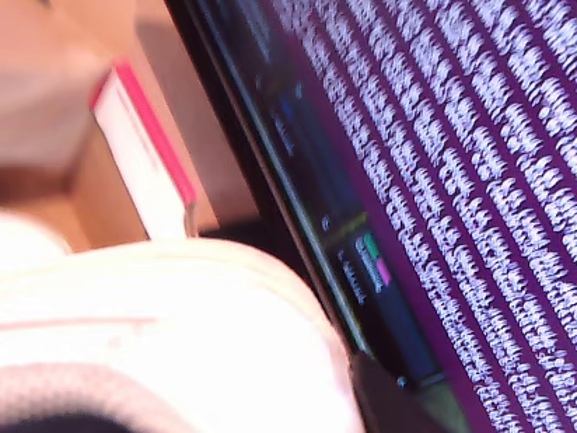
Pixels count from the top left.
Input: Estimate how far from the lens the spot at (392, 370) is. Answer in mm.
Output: 279 mm
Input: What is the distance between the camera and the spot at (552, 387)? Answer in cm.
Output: 23.0 cm
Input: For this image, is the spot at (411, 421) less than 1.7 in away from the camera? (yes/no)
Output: no
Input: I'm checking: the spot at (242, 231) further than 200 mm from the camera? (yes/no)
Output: yes
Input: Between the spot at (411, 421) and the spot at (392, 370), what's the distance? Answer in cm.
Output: 18.7 cm
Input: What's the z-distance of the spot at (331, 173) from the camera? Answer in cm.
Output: 29.2 cm
